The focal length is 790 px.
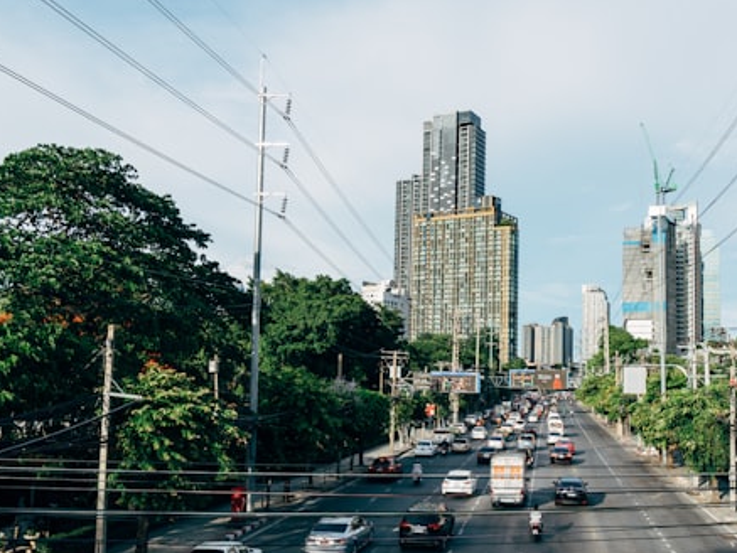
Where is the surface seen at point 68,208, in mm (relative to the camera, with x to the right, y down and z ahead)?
(-12033, -2690, 34889)

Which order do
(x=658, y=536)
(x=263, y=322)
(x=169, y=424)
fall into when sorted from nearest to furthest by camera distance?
1. (x=169, y=424)
2. (x=658, y=536)
3. (x=263, y=322)

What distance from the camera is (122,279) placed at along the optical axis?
1388 inches

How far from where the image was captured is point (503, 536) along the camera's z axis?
34528mm

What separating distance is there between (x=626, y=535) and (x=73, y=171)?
95.4ft

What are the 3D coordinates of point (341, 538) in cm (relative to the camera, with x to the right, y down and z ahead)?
(-90, 1018, 3055)

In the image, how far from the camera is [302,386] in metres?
45.5

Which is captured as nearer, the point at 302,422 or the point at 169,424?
the point at 169,424

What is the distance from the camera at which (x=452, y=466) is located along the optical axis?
61208mm

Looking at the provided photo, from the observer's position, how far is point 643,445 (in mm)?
73631

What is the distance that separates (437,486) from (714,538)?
62.7ft

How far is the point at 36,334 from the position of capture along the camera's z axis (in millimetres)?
29464

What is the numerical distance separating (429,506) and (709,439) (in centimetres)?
1535

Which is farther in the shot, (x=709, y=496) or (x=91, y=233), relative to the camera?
(x=709, y=496)

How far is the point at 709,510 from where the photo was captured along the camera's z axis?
136ft

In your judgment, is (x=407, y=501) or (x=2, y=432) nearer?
(x=2, y=432)

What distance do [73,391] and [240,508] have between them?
10945 mm

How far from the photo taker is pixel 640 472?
55576mm

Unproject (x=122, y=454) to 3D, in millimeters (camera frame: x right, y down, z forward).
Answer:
(-8425, 6331, 29067)

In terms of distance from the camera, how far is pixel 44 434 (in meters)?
31.1

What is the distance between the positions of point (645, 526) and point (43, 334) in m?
26.7

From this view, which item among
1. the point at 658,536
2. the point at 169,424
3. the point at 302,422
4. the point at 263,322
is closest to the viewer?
the point at 169,424

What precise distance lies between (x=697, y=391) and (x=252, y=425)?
26174 mm
